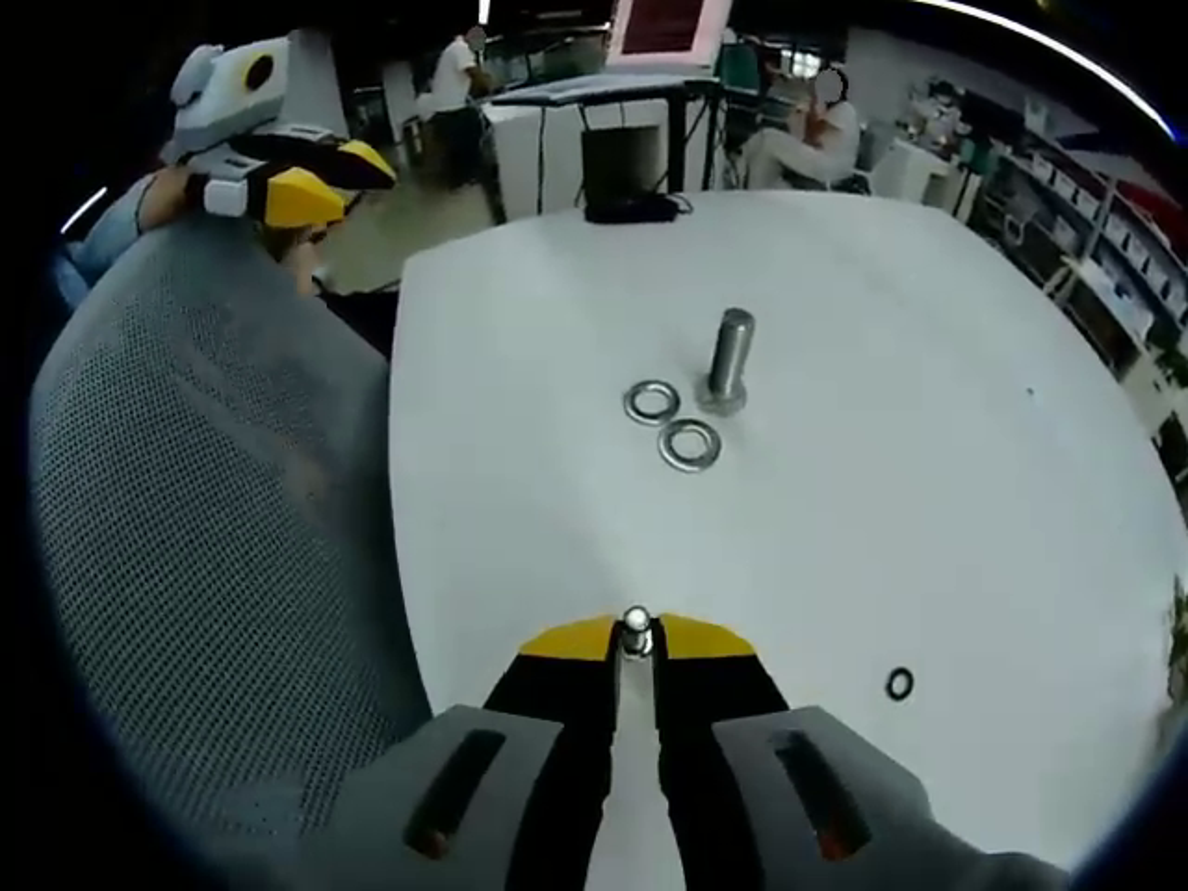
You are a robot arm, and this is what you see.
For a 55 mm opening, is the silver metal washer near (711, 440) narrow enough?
Yes
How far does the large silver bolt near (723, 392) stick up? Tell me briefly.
It's 69 mm tall.
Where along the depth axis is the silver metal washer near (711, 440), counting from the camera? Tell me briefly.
Depth: 233 mm.
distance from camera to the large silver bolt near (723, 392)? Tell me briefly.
234 mm from the camera.
